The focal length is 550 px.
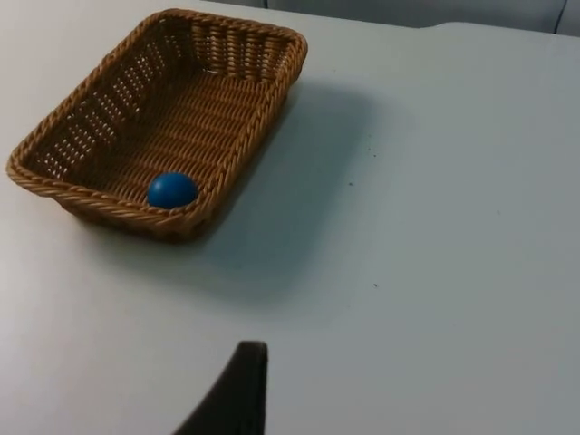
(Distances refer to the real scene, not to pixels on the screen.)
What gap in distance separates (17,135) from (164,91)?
15.4 cm

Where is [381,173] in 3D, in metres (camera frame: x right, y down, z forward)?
(0.087, -0.056, 0.522)

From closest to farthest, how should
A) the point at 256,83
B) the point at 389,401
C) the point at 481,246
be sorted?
1. the point at 389,401
2. the point at 481,246
3. the point at 256,83

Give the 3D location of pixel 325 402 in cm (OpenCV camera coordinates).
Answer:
(2.5, 11.6, 37.8)

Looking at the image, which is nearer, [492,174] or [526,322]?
[526,322]

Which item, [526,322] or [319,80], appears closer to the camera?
[526,322]

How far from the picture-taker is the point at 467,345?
0.40 meters

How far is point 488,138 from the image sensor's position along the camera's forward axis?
54.9 cm

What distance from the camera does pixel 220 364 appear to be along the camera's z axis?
39.8cm

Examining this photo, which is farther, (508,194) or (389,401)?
(508,194)

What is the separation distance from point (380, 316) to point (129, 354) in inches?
7.41

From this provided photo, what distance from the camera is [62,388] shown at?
390 mm

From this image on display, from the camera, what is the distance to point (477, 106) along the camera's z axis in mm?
582

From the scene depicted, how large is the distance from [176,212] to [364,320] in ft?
0.54

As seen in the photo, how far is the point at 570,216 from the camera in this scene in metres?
0.48

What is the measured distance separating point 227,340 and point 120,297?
0.10 metres

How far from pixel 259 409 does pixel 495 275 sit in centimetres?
38.9

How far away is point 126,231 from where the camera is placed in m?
0.48

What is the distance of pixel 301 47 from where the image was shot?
1.834ft

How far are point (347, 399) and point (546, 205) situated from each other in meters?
0.26

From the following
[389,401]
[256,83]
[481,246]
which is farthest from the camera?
[256,83]

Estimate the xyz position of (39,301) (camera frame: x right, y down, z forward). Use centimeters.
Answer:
(-19.6, 5.4, 43.7)

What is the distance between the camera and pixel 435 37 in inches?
26.43
